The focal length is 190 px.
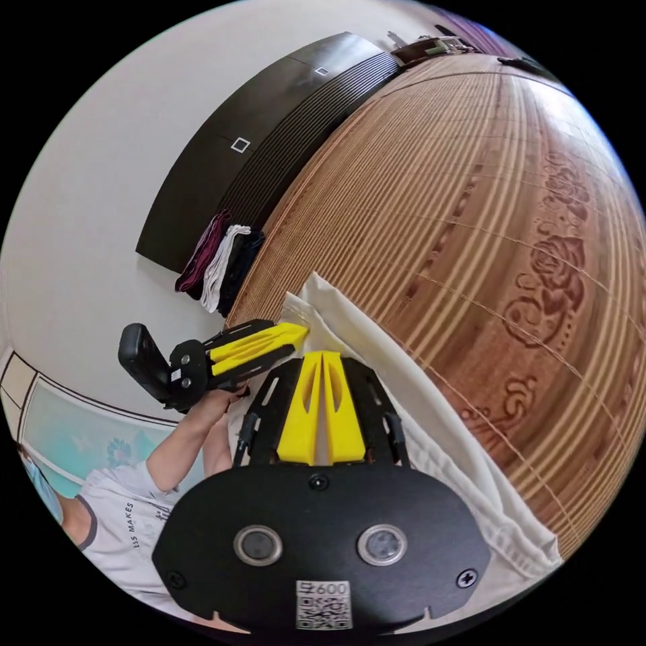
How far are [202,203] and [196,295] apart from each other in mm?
635

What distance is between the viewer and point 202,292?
0.650 meters

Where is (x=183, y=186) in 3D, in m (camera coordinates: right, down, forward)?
(-0.773, -0.834, 0.709)

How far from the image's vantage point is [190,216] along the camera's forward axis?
822 millimetres

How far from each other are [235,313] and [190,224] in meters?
0.714

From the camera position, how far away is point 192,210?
0.811 m

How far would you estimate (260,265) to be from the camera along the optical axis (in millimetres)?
662

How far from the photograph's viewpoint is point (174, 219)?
0.794m

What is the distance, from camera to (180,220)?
0.810 m

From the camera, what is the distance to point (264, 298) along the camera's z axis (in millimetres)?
546

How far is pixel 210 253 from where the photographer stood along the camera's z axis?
599 mm

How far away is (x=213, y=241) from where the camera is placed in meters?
0.597

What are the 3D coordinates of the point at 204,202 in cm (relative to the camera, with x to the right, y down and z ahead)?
(-65.3, -74.6, 81.1)

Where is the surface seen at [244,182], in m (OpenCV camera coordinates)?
(-0.425, -0.853, 0.827)
